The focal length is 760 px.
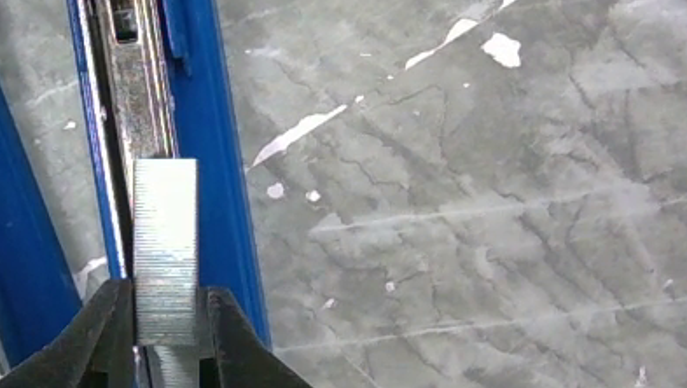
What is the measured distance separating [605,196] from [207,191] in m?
0.092

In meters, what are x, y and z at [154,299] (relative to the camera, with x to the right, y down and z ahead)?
(-0.037, 0.021, 0.145)

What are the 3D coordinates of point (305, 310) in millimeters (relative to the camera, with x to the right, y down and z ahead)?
(-10, 29, 188)

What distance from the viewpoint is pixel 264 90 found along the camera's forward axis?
17.8cm

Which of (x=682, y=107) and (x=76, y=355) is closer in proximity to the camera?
(x=76, y=355)

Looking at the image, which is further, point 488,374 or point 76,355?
point 488,374

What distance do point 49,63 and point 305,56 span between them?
2.39 inches

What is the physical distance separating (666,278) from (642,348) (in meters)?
0.018

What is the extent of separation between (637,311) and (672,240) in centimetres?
1.8

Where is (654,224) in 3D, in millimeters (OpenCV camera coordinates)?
(70, 7, 190)

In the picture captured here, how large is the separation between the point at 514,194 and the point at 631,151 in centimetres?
2.7

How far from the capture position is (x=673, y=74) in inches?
7.25

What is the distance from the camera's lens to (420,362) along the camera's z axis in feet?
0.630

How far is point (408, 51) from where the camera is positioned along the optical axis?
17.9 centimetres

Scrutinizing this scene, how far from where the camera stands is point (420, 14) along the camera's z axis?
0.177m

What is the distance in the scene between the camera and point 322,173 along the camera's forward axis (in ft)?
0.597

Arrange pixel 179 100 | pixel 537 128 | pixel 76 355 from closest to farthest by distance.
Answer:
pixel 76 355 < pixel 179 100 < pixel 537 128

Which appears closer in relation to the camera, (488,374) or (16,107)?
(16,107)

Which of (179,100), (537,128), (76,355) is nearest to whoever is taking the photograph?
(76,355)

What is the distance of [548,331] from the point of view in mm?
193

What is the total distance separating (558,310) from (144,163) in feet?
0.348

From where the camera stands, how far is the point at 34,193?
0.175 meters

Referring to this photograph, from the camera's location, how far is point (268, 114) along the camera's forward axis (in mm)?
179
